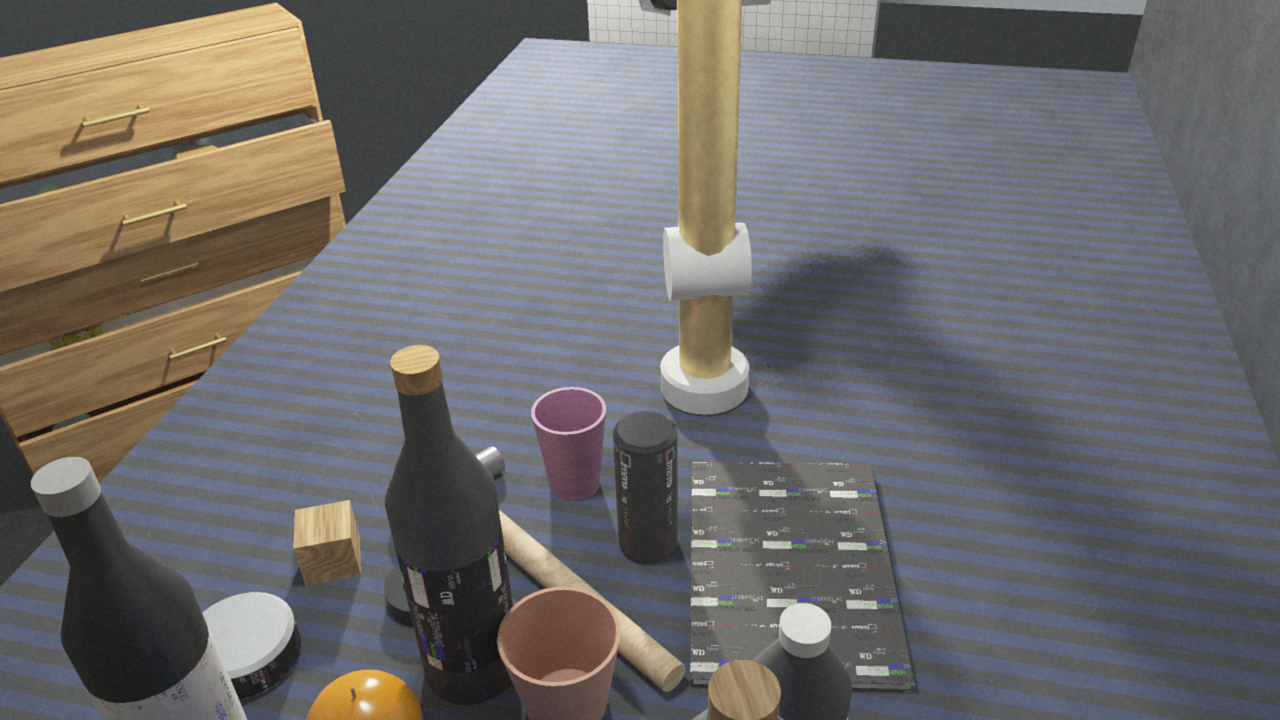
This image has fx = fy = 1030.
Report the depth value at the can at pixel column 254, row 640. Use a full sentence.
From the look of it, the can at pixel column 254, row 640 is 800 mm from the camera.

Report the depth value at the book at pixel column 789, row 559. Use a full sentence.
From the look of it, the book at pixel column 789, row 559 is 887 mm from the camera.

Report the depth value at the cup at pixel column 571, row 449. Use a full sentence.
From the look of it, the cup at pixel column 571, row 449 is 918 mm from the camera.

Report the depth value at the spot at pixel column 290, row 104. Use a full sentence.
From the look of it, the spot at pixel column 290, row 104 is 2128 mm from the camera.

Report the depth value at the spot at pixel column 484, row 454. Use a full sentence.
From the look of it, the spot at pixel column 484, row 454 is 983 mm from the camera.

